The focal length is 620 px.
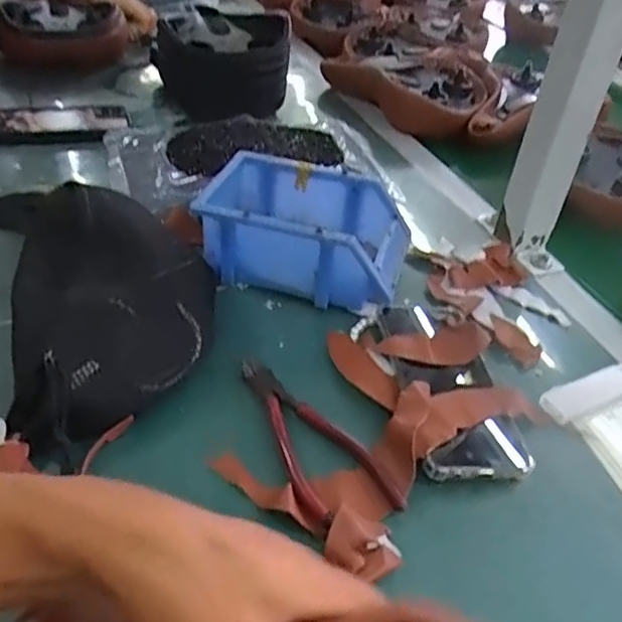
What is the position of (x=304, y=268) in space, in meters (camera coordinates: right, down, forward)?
(-0.006, -0.037, 0.528)

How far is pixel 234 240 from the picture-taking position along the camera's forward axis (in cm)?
53.4

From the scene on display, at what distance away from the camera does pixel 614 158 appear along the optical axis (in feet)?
2.596

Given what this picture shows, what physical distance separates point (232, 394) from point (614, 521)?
0.274 m

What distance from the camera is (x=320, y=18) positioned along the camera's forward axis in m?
1.264

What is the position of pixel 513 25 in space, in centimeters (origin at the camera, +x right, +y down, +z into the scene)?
(46.7, -65.7, 142.4)

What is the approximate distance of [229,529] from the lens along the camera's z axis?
231 mm

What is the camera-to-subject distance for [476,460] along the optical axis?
0.414 m

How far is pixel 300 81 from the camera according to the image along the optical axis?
1.173 metres

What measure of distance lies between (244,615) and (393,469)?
8.46 inches

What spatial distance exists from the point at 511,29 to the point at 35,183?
1.160 m

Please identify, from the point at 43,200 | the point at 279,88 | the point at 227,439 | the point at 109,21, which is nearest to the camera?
the point at 227,439

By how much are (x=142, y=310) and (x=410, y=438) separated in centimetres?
21.9

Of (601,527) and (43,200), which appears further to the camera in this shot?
(43,200)

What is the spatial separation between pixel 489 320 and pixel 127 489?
0.385 meters

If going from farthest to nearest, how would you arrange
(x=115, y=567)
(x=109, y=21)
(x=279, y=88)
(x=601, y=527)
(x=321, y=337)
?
1. (x=109, y=21)
2. (x=279, y=88)
3. (x=321, y=337)
4. (x=601, y=527)
5. (x=115, y=567)

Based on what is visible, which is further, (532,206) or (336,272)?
(532,206)

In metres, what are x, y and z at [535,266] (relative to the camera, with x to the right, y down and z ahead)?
(0.230, -0.046, 0.632)

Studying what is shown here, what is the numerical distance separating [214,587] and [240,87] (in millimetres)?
805

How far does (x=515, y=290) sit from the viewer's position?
582 mm

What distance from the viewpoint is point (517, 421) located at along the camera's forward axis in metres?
0.449

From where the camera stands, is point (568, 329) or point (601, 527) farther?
point (568, 329)

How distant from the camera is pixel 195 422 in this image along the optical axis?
0.446 meters
